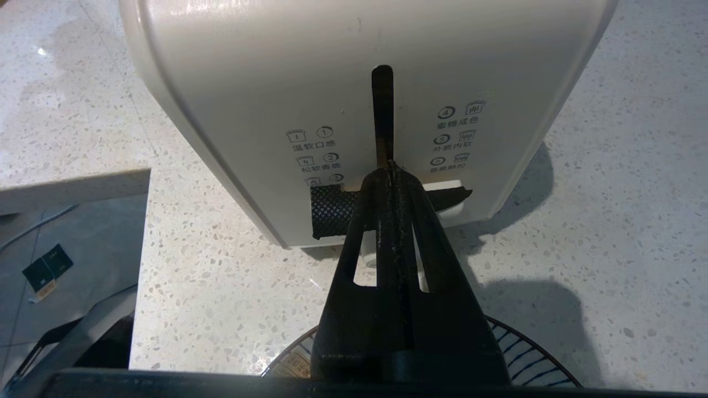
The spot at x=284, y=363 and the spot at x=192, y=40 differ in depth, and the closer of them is the spot at x=192, y=40.
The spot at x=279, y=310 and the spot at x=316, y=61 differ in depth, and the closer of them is the spot at x=316, y=61.
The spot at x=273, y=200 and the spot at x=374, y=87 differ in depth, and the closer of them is the spot at x=374, y=87.
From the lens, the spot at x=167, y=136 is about 10 inches away.
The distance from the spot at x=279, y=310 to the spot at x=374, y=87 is 6 inches.
